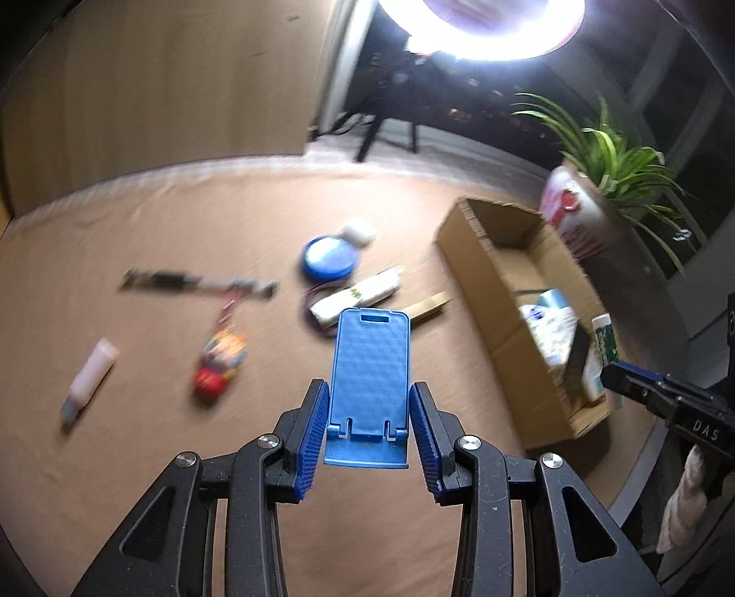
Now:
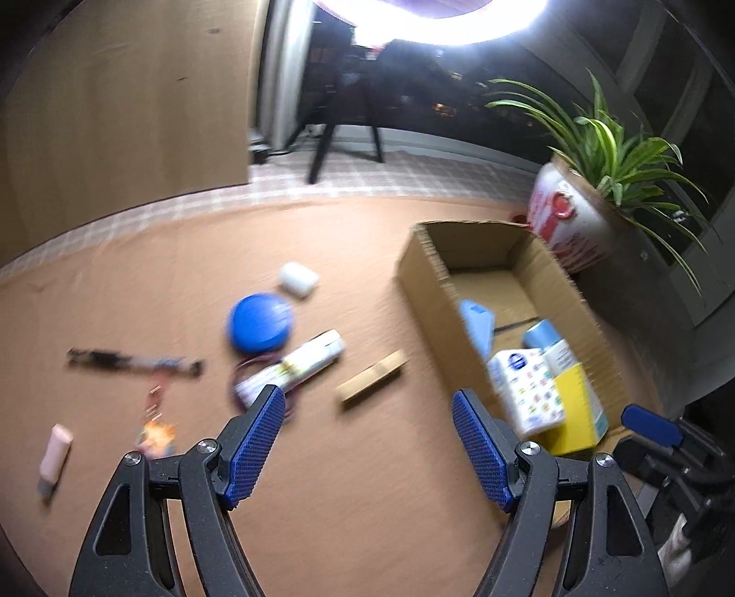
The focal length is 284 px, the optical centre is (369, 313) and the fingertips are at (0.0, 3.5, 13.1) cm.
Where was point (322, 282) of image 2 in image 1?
[378, 236]
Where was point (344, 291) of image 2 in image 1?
[396, 245]
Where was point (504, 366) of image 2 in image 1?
[527, 316]
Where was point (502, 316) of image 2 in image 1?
[518, 282]
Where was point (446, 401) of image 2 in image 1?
[479, 339]
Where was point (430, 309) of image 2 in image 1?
[467, 264]
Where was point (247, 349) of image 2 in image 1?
[319, 277]
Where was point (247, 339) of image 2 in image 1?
[320, 269]
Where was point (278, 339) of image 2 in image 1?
[346, 272]
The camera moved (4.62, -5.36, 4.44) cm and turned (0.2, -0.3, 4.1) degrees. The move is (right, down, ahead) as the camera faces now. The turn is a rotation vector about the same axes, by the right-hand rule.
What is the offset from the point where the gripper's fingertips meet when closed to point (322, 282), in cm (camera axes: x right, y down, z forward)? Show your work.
In image 1: (378, 236)
Lens distortion: small
Corrected for the turn = (378, 236) rotated by (-0.2, 0.3, -4.1) degrees = (374, 237)
Disparity in x = 374 - 322 = 52 px
Pixels from centre = 374 - 369 = 5 px
Depth = (focal length * move right - pixels from centre * move ahead) / disparity = (284 * 4.62 - 5 * 4.44) / 52 = (1312.08 - 22.2) / 52 = 1289.88 / 52 = 24.8 cm
Right of the camera = (x - centre x) * depth / focal length = (322 - 369) * 24.8 / 284 = -4.1 cm
Down from the camera = (y - centre y) * depth / focal length = (282 - 313) * 24.8 / 284 = -2.7 cm
Offset = (right, down, depth) - fingertips = (-4.1, -2.7, 24.8) - (0.0, 3.5, 13.1) = (-4.1, -6.2, 11.7) cm
Between the fingers? no
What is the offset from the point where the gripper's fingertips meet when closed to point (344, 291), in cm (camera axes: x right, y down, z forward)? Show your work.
In image 1: (396, 245)
Lens distortion: small
Corrected for the turn = (396, 245) rotated by (-0.2, 0.3, -4.1) degrees = (393, 244)
Disparity in x = 393 - 344 = 49 px
Pixels from centre = 393 - 369 = 24 px
Depth = (focal length * move right - pixels from centre * move ahead) / disparity = (284 * 4.62 - 24 * 4.44) / 49 = (1312.08 - 106.56) / 49 = 1205.52 / 49 = 24.6 cm
Right of the camera = (x - centre x) * depth / focal length = (344 - 369) * 24.6 / 284 = -2.2 cm
Down from the camera = (y - centre y) * depth / focal length = (291 - 313) * 24.6 / 284 = -1.9 cm
Offset = (right, down, depth) - fingertips = (-2.2, -1.9, 24.6) - (0.0, 3.5, 13.1) = (-2.2, -5.4, 11.5) cm
Between the fingers? no
